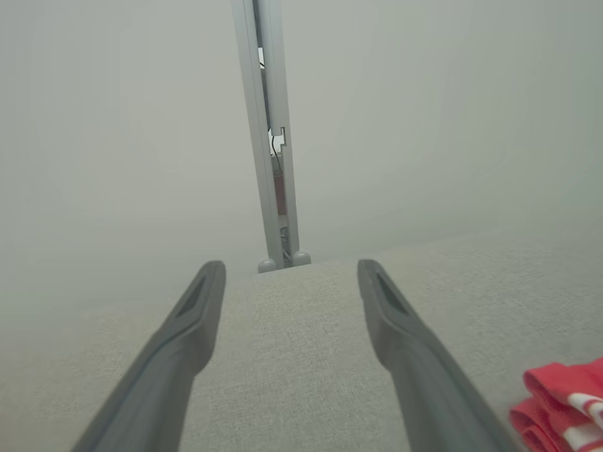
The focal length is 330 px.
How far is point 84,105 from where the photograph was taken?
51.4 cm

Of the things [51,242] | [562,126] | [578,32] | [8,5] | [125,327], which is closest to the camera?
[125,327]

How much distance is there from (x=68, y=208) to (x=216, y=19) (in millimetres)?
395

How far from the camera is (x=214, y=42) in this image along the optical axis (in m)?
0.524

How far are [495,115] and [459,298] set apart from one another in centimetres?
52.3

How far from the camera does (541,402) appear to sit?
176 millimetres

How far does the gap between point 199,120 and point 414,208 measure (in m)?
0.459

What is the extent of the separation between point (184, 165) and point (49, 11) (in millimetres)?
277

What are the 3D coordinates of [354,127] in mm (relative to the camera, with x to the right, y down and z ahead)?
(97, -181, 628)

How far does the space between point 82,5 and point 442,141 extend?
0.639 metres

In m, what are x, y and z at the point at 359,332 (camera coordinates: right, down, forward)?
(0.047, 0.087, 0.269)

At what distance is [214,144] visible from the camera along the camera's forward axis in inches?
22.76

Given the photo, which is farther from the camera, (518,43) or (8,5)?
(518,43)

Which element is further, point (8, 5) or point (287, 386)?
point (8, 5)

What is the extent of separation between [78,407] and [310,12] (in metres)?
0.596

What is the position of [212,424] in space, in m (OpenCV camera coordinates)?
(-0.057, 0.126, 0.202)

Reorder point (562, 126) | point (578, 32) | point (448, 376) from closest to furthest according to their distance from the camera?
point (448, 376)
point (578, 32)
point (562, 126)

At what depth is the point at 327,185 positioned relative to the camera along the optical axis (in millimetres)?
659

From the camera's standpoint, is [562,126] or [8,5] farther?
[562,126]

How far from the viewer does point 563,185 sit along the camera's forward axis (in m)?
0.760

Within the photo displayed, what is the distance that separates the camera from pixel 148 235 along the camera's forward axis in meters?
0.610

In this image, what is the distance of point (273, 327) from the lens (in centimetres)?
28.8

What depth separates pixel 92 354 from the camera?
0.280 m
